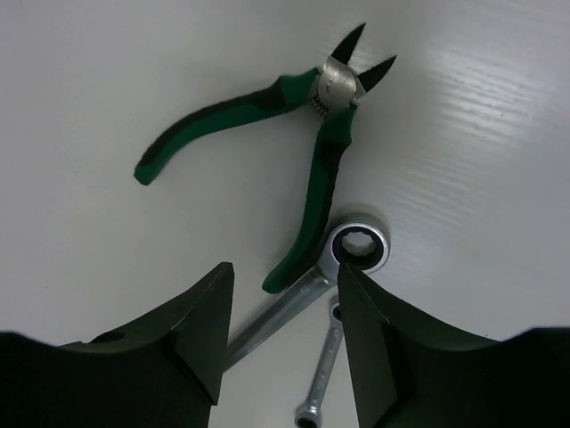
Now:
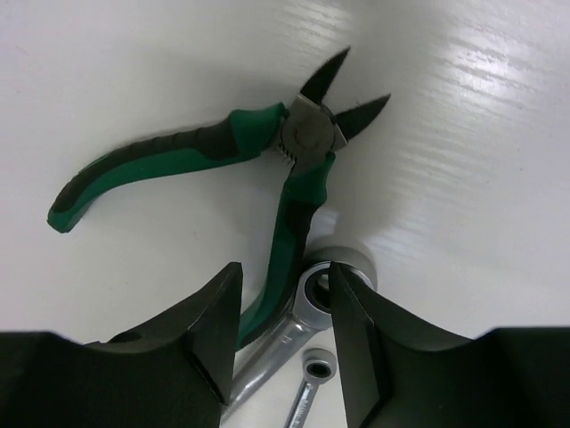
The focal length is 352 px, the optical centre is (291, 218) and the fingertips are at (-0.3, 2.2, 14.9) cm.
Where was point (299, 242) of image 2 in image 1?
[329, 183]
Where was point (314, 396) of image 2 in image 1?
[339, 346]
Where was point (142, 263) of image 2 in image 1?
[203, 214]
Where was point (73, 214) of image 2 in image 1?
[155, 167]
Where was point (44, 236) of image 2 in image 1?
[130, 191]
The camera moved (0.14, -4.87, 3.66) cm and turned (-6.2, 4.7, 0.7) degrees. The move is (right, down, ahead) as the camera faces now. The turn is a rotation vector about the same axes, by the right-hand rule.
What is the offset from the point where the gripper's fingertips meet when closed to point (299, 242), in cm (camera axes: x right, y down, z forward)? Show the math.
In image 1: (329, 183)
Lens distortion: small
Corrected for the turn = (329, 183) rotated by (6.2, -4.7, -0.7) degrees = (300, 144)
Shift in y = 144 - 242 = -98 px
Pixels from centre = 144 - 218 = -74 px
Depth = (focal length × move down - pixels from centre × move ahead) / shift = (352 × (-4.87) - (-74) × 3.66) / (-98) = (-1714.24 - (-270.84)) / (-98) = -1443.4 / (-98) = 14.7 cm
Right of the camera = (x - centre x) × depth / focal length = (299 - 291) × 14.7 / 352 = 0.3 cm
Down from the camera = (y - centre y) × depth / focal length = (242 - 218) × 14.7 / 352 = 1.0 cm
From the fingertips = (right, down, depth) - fingertips = (0.3, 1.0, 14.7) - (-0.3, 2.2, 14.9) = (0.6, -1.2, -0.2) cm
Would the fingertips close on that exact spot? maybe
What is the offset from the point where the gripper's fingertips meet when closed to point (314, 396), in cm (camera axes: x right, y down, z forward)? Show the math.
In image 1: (339, 346)
Lens distortion: small
Corrected for the turn = (339, 346) rotated by (6.2, -4.7, -0.7) degrees = (310, 303)
Shift in y = 303 - 396 = -93 px
Pixels from centre = 303 - 218 = 85 px
Depth = (focal length × move down - pixels from centre × move ahead) / shift = (352 × (-4.87) - 85 × 3.66) / (-93) = (-1714.24 - 311.1) / (-93) = -2025.34 / (-93) = 21.8 cm
Right of the camera ≈ 1.5 cm
Down from the camera ≈ 11.2 cm
From the fingertips = (right, down, depth) - fingertips = (1.5, 11.2, 21.8) - (-0.3, 2.2, 14.9) = (1.8, 9.0, 6.9) cm
Would the fingertips close on that exact spot? no
